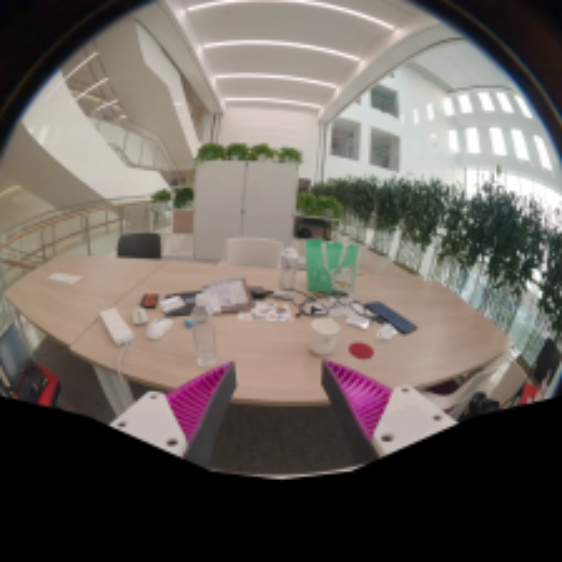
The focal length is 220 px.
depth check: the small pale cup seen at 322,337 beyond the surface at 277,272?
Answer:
No.
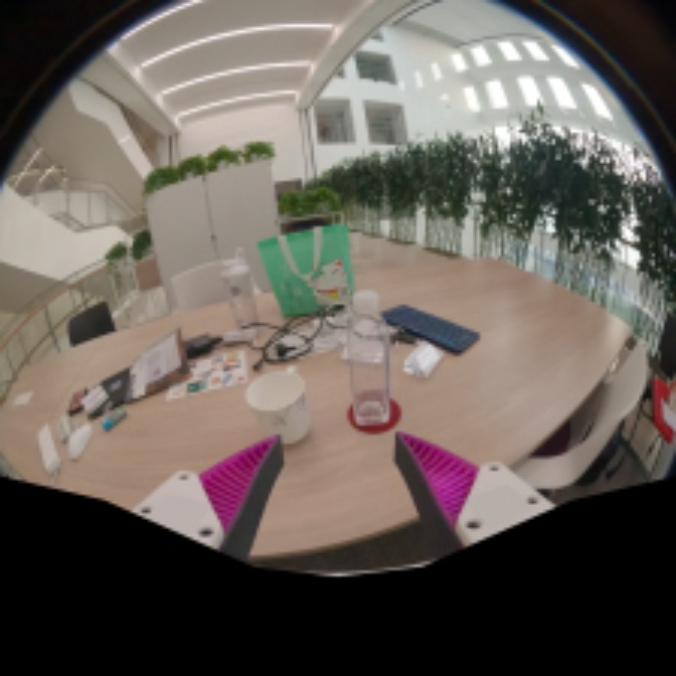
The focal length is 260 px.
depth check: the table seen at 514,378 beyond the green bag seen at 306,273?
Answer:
No.
